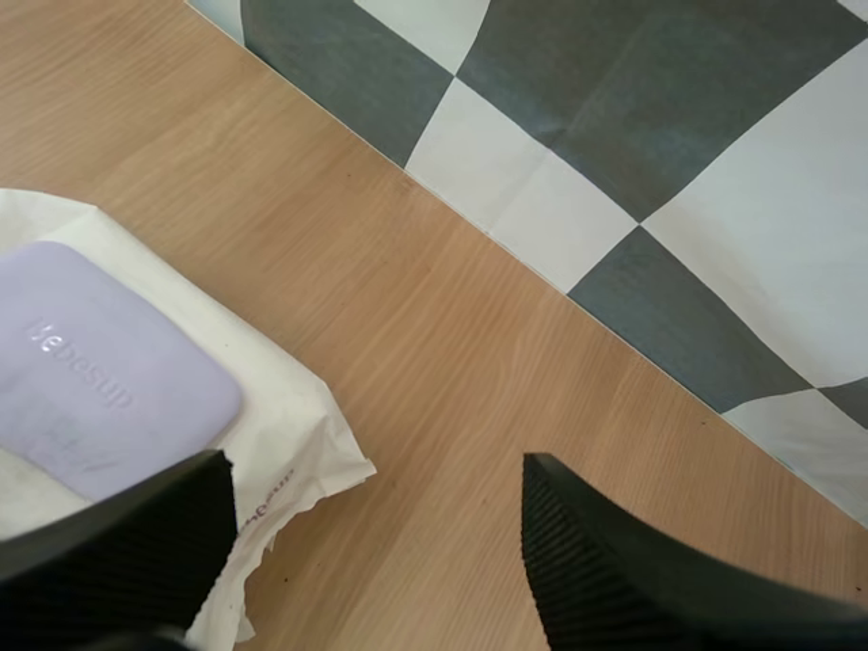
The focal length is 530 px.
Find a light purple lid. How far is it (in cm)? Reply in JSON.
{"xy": [110, 396], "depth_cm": 19.8}
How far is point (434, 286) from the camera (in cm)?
36.6
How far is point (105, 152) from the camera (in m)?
0.318
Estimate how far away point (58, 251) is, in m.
0.215
